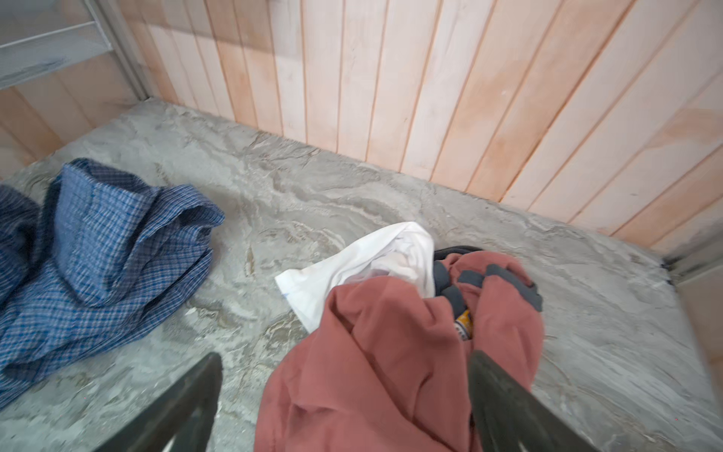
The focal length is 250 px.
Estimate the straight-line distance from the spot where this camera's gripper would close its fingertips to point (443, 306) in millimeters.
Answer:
131

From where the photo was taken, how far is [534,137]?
0.400m

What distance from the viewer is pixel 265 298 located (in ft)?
1.137

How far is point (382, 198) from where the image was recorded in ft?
1.512

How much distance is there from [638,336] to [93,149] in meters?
0.969

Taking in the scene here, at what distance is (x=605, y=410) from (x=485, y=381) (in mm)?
347

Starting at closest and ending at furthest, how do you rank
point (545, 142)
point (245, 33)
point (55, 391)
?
point (55, 391)
point (545, 142)
point (245, 33)

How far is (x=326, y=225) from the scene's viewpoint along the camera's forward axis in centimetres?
42.2

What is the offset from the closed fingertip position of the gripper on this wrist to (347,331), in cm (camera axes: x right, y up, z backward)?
(0.2, -4.3, -13.5)

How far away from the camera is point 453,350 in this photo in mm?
180

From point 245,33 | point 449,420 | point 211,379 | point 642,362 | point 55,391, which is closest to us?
point 211,379

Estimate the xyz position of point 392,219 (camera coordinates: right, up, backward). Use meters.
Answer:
(0.080, 0.003, -0.433)

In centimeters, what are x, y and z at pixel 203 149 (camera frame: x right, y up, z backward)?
(-29.9, 14.1, -53.2)

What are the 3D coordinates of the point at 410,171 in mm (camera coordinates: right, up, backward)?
(135, 97, -524)

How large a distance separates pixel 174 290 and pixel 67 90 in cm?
54.2

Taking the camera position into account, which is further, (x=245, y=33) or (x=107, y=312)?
(x=245, y=33)

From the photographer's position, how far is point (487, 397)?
81 millimetres

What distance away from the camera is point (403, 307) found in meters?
0.209

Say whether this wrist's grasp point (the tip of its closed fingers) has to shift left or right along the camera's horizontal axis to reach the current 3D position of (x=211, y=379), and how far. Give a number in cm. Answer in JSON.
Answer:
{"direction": "left", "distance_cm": 4.0}

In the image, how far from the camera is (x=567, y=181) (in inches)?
16.60

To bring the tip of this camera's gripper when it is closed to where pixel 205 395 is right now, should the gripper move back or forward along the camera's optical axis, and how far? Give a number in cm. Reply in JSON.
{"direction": "back", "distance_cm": 2.1}

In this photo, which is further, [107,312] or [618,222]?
[618,222]

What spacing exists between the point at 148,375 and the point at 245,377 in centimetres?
11.0

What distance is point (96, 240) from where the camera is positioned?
250 millimetres

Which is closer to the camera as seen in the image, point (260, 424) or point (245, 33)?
point (260, 424)

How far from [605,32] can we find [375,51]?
28.8cm

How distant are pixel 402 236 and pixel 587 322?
0.271 metres
